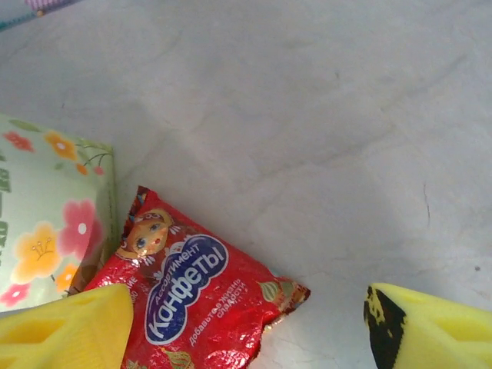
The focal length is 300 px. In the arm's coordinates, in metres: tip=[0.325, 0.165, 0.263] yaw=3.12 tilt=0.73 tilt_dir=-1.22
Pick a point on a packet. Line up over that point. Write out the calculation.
Packet: at (205, 300)
Where the gripper would land: (318, 264)
Offset right in the image ≈ -0.104 m
Offset up in the image ≈ -0.032 m
Image right, in the arm's axes = (cos(yaw), sin(yaw)) = (cos(3.12), sin(3.12)) = (-1.000, 0.022)
Image up, in the arm's axes = (-sin(yaw), cos(yaw)) = (-0.022, -1.000)
Move = offset right × image right + offset up × image up = -0.104 × (-1.000, 0.022) + (-0.032) × (-0.022, -1.000) = (0.105, 0.030) m
Goal = tip + move = (0.325, 0.165) + (0.105, 0.030) = (0.430, 0.195) m
Distance to move = √(0.105² + 0.030²) = 0.109 m
Lined up already (within 0.02 m)? 0.109 ≥ 0.02, so no
